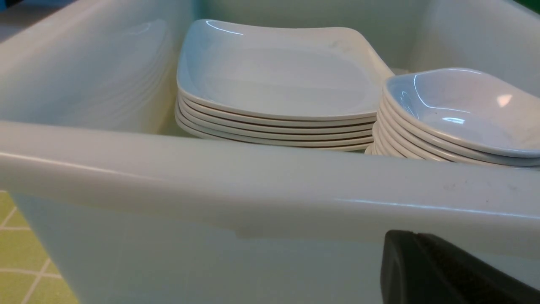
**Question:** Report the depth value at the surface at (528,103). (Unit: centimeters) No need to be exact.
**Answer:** 31

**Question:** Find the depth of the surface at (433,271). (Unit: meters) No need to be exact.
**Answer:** 0.08

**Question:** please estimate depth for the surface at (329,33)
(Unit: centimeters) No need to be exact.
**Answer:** 53

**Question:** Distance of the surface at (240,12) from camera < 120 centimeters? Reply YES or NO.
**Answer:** YES

